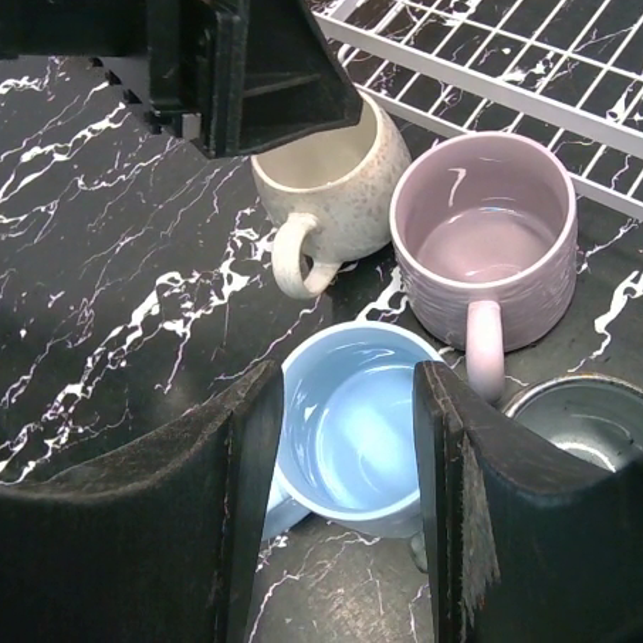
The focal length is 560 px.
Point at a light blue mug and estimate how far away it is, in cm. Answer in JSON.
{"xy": [351, 462], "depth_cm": 26.9}
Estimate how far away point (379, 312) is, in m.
0.359
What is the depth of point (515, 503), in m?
0.063
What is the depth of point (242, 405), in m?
0.110
